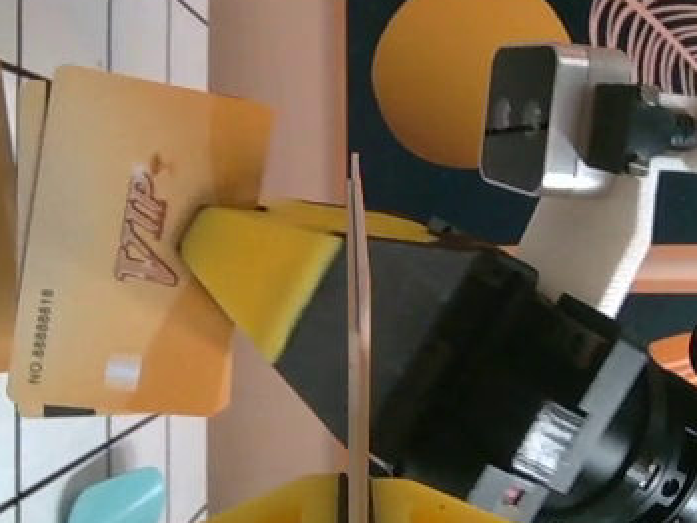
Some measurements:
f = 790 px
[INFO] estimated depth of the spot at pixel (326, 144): 70.9 cm
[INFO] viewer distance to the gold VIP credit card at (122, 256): 19.8 cm
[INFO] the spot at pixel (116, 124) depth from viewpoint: 19.0 cm
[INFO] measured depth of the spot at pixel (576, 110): 20.7 cm
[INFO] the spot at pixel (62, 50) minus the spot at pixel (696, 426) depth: 17.9 cm
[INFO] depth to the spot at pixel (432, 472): 19.8 cm
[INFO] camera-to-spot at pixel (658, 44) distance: 67.6 cm
